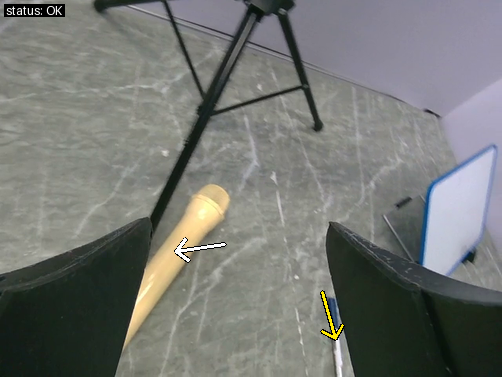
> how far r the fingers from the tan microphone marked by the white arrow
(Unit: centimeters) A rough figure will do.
22 centimeters.
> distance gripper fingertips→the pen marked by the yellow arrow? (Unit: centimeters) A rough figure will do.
35 centimeters.
